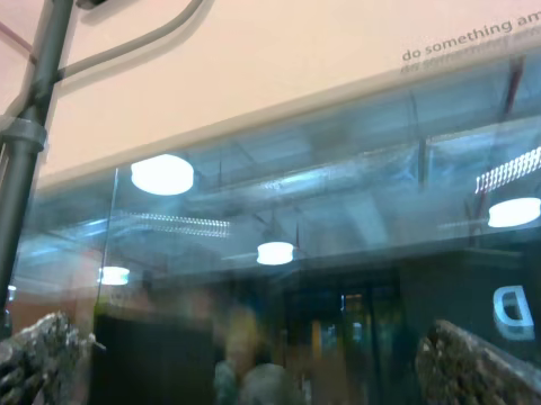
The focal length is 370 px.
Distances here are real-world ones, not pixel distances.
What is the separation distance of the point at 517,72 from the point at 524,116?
0.178 meters

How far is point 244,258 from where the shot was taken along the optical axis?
143.5cm

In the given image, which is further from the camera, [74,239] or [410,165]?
[74,239]

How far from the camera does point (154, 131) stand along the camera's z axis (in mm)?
1224

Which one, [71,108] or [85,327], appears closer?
[85,327]

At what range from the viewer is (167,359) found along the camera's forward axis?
117.6 centimetres

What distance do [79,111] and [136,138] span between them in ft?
1.087

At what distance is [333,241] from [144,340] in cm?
73.6

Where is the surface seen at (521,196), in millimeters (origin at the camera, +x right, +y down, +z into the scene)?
(761, -19, 1143)

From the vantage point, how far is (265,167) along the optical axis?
1.276 meters

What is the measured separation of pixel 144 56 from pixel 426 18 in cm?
91.3

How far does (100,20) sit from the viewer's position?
53.64 inches

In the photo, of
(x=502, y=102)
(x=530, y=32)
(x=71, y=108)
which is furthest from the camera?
(x=71, y=108)

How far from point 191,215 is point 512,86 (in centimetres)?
114.9

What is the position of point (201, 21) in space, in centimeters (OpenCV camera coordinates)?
(-23.1, -59.9, 119.3)

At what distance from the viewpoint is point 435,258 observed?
36.93 inches

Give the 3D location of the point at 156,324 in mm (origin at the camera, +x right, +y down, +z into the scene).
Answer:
(-396, 422, 1241)

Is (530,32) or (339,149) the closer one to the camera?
(530,32)

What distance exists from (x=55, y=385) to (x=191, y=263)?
1.471m

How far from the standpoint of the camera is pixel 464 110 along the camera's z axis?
102.7 centimetres

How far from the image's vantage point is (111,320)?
124.4 cm

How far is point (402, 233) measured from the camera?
128.7 cm

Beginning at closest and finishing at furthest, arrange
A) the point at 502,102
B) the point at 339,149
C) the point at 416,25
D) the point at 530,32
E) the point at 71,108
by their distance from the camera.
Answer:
the point at 530,32 → the point at 416,25 → the point at 502,102 → the point at 339,149 → the point at 71,108

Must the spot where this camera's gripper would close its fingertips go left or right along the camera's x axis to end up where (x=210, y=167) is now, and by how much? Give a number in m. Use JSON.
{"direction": "left", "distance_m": 0.210}

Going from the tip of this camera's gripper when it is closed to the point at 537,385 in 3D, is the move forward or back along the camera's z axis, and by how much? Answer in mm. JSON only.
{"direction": "back", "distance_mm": 32}

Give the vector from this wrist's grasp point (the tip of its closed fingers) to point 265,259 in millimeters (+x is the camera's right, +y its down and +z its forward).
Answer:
(-17, 184, 1314)

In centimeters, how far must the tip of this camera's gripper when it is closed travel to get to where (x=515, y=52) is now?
100.7
